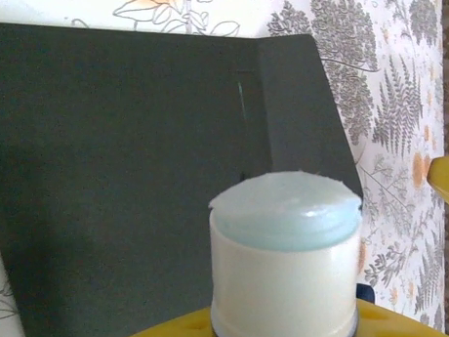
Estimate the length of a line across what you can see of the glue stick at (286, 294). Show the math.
Physical size ≈ 2.3 cm
Endpoints: (213, 294), (354, 294)
Size in the image = 354 - 213 = 141 px
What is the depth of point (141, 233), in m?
0.134
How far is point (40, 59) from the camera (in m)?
0.107
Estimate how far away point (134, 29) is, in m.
0.131
